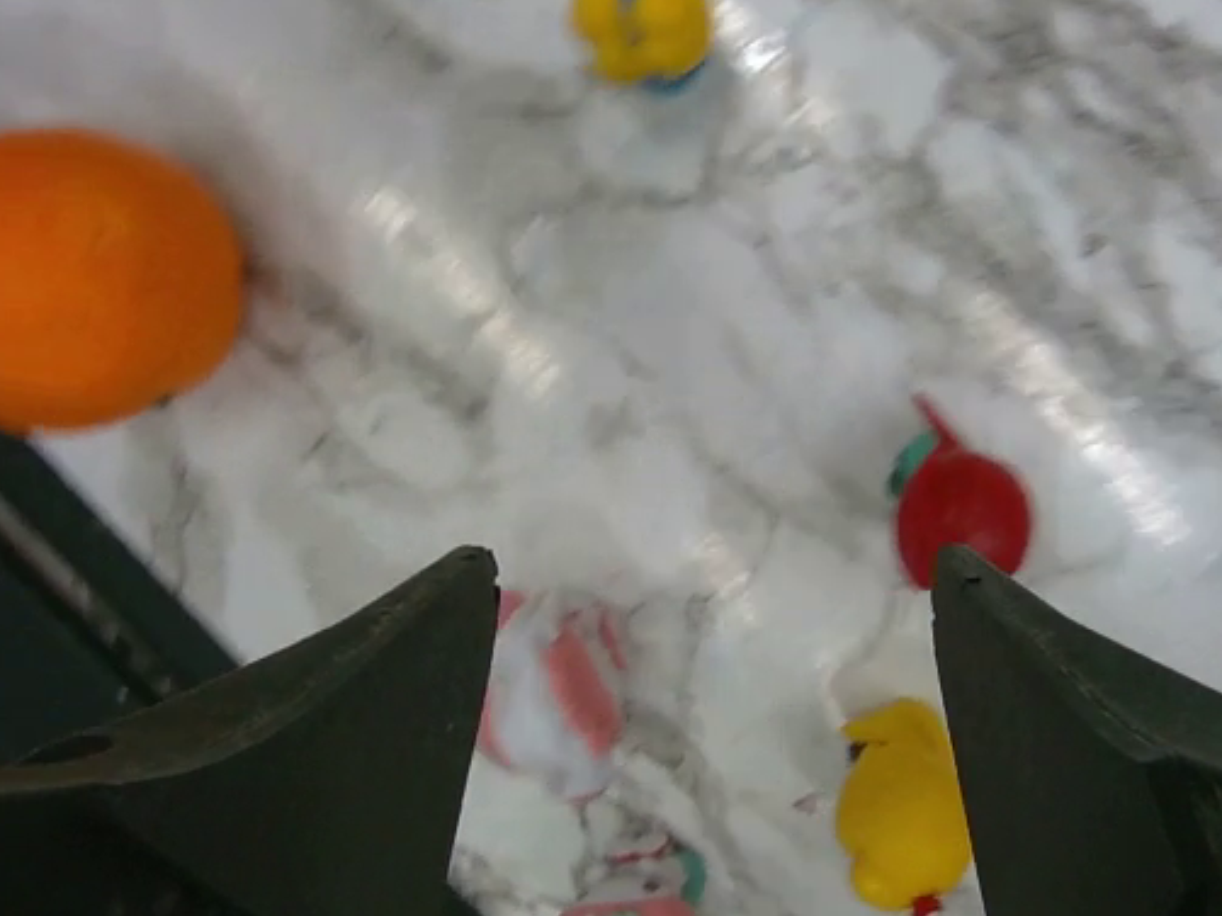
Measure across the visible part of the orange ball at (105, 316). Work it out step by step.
Real size ≈ 6.8 cm
Edge pixels: (105, 137), (105, 421)
Size in pixels = 421 - 137 = 284 px
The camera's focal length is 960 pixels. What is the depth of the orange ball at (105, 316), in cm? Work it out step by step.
Distance = focal length · real size / size in pixels = 960 · 6.8 / 284 = 23.0 cm
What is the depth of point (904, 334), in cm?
26.4
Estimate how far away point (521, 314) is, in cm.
27.1
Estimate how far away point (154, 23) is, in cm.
26.4
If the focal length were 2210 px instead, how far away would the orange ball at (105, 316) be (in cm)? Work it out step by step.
Distance = focal length · real size / size in pixels = 2210 · 6.8 / 284 = 52.9 cm
